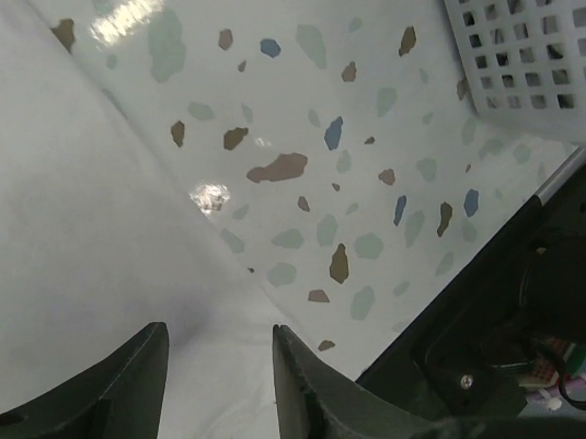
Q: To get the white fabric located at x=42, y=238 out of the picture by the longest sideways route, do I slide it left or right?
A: right
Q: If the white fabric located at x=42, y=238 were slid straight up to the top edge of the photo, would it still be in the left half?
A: yes
